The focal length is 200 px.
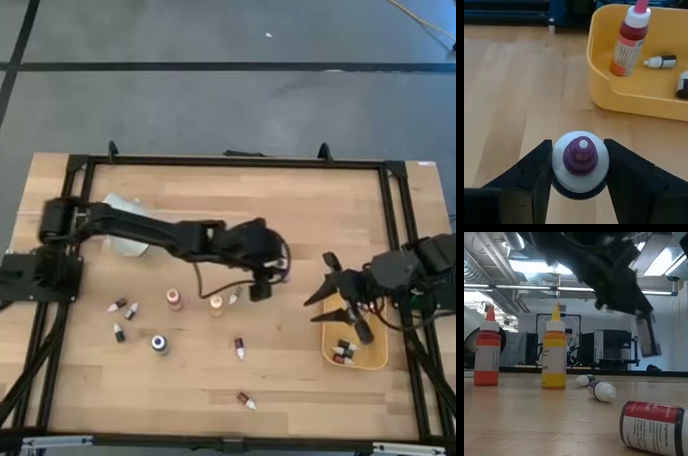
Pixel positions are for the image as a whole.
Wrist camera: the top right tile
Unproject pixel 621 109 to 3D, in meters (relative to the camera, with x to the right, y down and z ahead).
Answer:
(0.059, -0.003, 0.273)

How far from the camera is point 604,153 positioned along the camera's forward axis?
0.302 ft

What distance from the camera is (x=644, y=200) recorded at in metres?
0.064

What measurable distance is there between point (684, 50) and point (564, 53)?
0.613 ft

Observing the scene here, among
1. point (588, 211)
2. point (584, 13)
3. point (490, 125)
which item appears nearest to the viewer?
point (588, 211)

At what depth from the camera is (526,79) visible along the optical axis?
1.013 ft

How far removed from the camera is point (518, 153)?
0.799ft

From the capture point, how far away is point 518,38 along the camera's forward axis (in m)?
0.362

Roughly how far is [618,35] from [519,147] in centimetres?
19.8

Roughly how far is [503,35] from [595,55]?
0.177 meters

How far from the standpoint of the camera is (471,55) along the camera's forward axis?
1.088 feet

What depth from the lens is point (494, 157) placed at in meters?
0.238

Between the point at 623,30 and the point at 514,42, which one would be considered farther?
the point at 514,42

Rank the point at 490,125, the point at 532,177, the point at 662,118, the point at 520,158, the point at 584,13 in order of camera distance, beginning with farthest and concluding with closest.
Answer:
the point at 584,13 > the point at 662,118 > the point at 490,125 > the point at 520,158 > the point at 532,177

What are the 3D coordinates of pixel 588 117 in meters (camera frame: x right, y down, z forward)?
(0.016, 0.008, 0.279)

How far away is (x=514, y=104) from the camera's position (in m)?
0.283

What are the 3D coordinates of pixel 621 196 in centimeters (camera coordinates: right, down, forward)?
(1.8, 3.3, 8.1)

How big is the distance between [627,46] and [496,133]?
20.8 cm

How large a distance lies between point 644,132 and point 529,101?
16.2 cm

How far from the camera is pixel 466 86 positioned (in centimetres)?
29.4

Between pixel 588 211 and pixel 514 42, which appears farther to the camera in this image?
pixel 514 42

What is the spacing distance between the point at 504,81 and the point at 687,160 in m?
0.271
